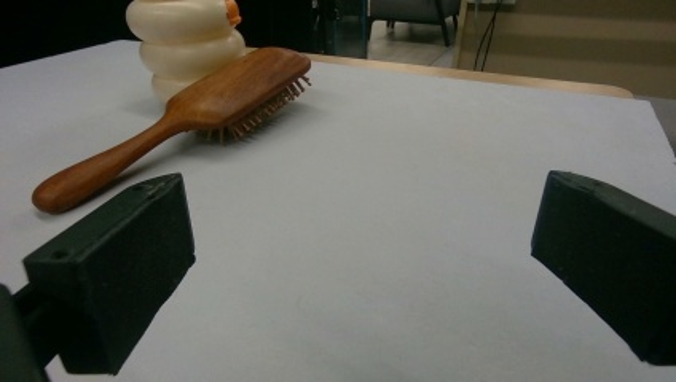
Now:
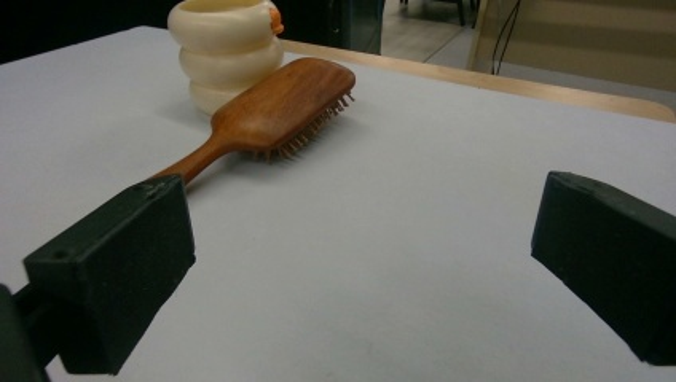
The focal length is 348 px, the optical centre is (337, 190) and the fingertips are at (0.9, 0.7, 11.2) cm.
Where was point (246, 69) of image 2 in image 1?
[204, 58]
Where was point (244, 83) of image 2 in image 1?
[203, 73]
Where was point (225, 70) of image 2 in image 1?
[183, 60]
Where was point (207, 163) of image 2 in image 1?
[156, 142]
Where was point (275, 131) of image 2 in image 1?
[225, 109]
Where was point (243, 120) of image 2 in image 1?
[194, 100]
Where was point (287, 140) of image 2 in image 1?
[239, 119]
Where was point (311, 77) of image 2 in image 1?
[266, 61]
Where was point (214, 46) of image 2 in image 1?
[170, 35]
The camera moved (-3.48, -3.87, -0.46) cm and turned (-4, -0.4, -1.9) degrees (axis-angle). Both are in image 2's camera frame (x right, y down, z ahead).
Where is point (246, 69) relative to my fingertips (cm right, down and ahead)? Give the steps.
Same point in image 1: (204, 58)
Lens distortion: small
With the camera's turn undone = (204, 58) rotated by (4, 0.4, 1.9) degrees = (208, 25)
Shift in y = 25 - 69 = -44 px
Pixels from centre = 25 - 190 = -165 px
Depth = (focal length · move down - pixels from centre · move ahead) / shift = (348 · (-3.87) - (-165) · (-0.46)) / (-44) = (-1346.76 - 75.9) / (-44) = -1422.66 / (-44) = 32.3 cm
Right of the camera = (x - centre x) · depth / focal length = (246 - 337) · 32.3 / 348 = -8.4 cm
Down from the camera = (y - centre y) · depth / focal length = (69 - 190) · 32.3 / 348 = -11.2 cm
From the fingertips = (right, down, depth) - fingertips = (-8.4, -11.2, 32.3) - (0.9, 0.7, 11.2) = (-9.3, -11.9, 21.1) cm
Between the fingers? no
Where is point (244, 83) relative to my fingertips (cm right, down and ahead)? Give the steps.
Same point in image 1: (203, 73)
Lens distortion: small
With the camera's turn undone = (203, 73) rotated by (4, 0.4, 1.9) degrees = (207, 41)
Shift in y = 41 - 83 = -42 px
Pixels from centre = 41 - 190 = -149 px
Depth = (focal length · move down - pixels from centre · move ahead) / shift = (348 · (-3.87) - (-149) · (-0.46)) / (-42) = (-1346.76 - 68.54) / (-42) = -1415.3 / (-42) = 33.7 cm
Right of the camera = (x - centre x) · depth / focal length = (244 - 337) · 33.7 / 348 = -9.0 cm
Down from the camera = (y - centre y) · depth / focal length = (83 - 190) · 33.7 / 348 = -10.4 cm
From the fingertips = (right, down, depth) - fingertips = (-9.0, -10.4, 33.7) - (0.9, 0.7, 11.2) = (-9.9, -11.1, 22.5) cm
Between the fingers? no
